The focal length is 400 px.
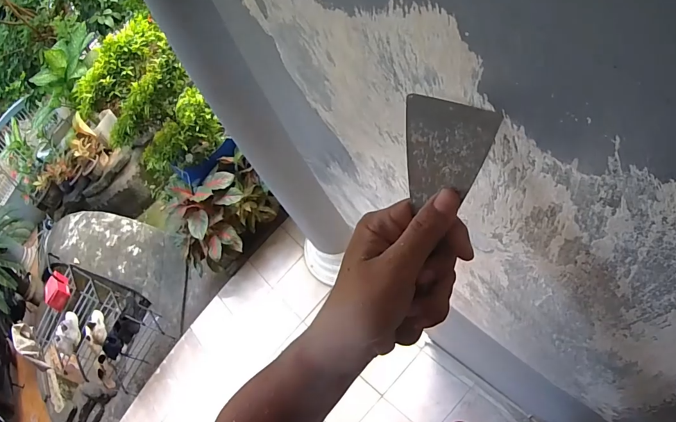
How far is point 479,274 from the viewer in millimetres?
438

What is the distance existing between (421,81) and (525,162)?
85 millimetres

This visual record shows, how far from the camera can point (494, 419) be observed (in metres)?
1.40

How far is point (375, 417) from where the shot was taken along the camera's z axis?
5.269 feet

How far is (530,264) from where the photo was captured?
12.28 inches

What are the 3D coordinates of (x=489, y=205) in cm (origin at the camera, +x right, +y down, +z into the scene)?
(11.8, -0.5, 29.3)

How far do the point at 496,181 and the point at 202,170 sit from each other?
196.6 centimetres

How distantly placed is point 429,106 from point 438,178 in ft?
0.15

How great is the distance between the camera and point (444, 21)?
0.592 ft

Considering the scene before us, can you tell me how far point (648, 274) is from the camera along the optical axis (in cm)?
18.2

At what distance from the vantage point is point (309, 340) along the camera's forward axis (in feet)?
0.83

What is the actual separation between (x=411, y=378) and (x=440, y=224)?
1635 mm

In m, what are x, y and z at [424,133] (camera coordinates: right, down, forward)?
(0.051, -0.047, 0.231)

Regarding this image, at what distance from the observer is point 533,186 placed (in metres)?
0.23

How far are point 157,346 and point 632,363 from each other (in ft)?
7.75

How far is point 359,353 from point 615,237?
0.17 metres

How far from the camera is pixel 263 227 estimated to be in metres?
2.22

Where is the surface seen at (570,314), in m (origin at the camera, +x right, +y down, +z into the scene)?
(0.215, 0.101, 0.317)
